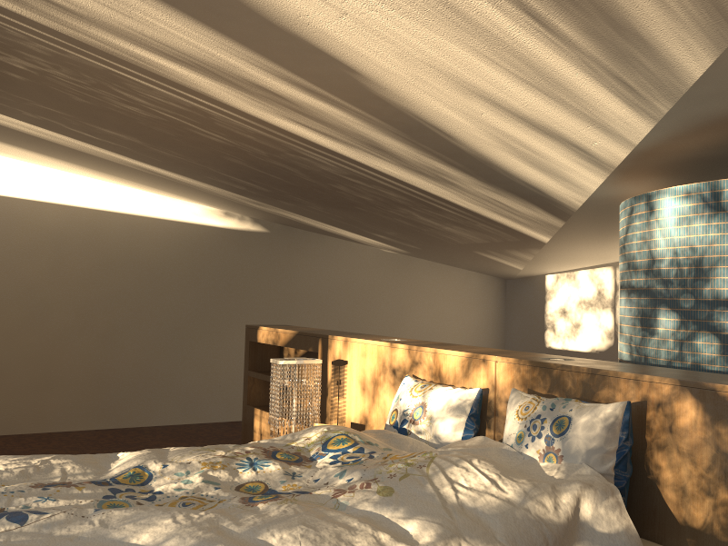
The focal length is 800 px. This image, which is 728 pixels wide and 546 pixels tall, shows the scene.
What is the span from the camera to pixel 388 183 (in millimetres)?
5266

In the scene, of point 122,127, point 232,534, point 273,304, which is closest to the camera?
point 232,534

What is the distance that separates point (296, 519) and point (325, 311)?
593 centimetres

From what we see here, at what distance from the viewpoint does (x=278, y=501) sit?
2333 millimetres

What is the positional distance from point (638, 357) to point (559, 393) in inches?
40.6

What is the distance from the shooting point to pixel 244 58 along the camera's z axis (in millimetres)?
3369

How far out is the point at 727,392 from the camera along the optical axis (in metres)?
2.30

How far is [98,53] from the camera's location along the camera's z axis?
3634 mm

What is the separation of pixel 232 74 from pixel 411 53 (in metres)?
0.98

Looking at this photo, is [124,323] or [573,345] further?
[573,345]

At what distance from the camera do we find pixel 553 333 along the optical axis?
8.45 meters

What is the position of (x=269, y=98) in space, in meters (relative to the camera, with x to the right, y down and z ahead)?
(-0.45, -0.84, 3.86)

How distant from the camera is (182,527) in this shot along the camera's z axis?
208cm

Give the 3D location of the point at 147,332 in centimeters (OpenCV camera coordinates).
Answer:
(-191, 52, 724)

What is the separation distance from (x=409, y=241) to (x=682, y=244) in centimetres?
420

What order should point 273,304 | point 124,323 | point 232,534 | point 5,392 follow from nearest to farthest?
point 232,534, point 5,392, point 124,323, point 273,304

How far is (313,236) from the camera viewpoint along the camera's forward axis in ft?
26.3

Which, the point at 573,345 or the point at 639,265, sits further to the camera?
the point at 573,345

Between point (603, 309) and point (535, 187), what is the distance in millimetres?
3515

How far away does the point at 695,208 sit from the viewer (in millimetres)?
3375

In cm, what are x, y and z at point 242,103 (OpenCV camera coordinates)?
(-60, -85, 402)

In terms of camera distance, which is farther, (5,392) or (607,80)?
(5,392)

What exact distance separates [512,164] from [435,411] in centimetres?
159
